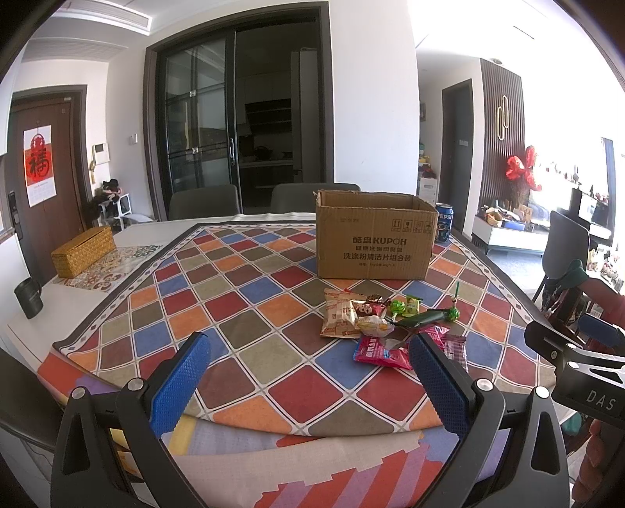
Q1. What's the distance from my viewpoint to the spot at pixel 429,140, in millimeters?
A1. approximately 3301 mm

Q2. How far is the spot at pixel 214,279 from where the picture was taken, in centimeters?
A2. approximately 49.0 cm

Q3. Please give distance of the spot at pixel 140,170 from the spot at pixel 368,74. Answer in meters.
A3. approximately 1.940 m

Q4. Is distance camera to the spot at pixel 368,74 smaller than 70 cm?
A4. no

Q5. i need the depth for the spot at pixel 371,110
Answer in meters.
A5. approximately 1.307 m

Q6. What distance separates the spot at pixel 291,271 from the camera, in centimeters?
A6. approximately 51.1 cm

